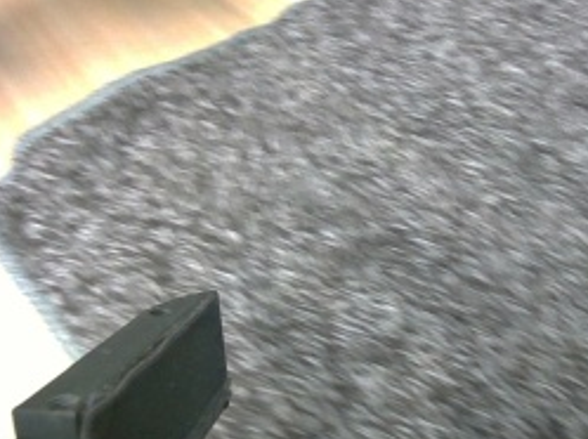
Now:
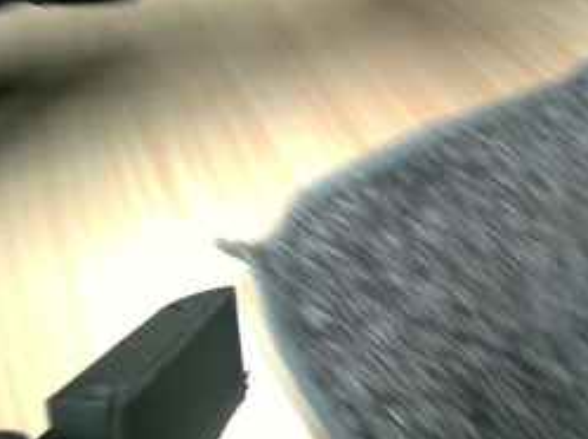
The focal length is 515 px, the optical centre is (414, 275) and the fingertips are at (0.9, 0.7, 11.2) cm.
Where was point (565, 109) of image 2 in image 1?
[265, 44]
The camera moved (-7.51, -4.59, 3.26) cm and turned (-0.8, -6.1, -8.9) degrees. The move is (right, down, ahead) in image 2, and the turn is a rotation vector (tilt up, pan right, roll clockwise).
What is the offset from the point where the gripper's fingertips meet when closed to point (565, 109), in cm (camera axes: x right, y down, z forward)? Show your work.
In image 1: (265, 44)
Lens distortion: small
Corrected for the turn = (265, 44) rotated by (0.8, 6.1, 8.9) degrees = (359, 24)
Disparity in x = 359 - 565 = -206 px
Pixels from centre = 359 - 414 = -55 px
Depth = (focal length * move right - pixels from centre * move ahead) / disparity = (515 * (-7.51) - (-55) * 3.26) / (-206) = (-3867.65 - (-179.3)) / (-206) = -3688.35 / (-206) = 17.9 cm
Right of the camera = (x - centre x) * depth / focal length = (565 - 414) * 17.9 / 515 = 5.2 cm
Down from the camera = (y - centre y) * depth / focal length = (109 - 275) * 17.9 / 515 = -5.8 cm
From the fingertips = (right, down, depth) - fingertips = (5.2, -5.8, 17.9) - (0.9, 0.7, 11.2) = (4.3, -6.5, 6.7) cm
Is that point where the fingertips would close? no
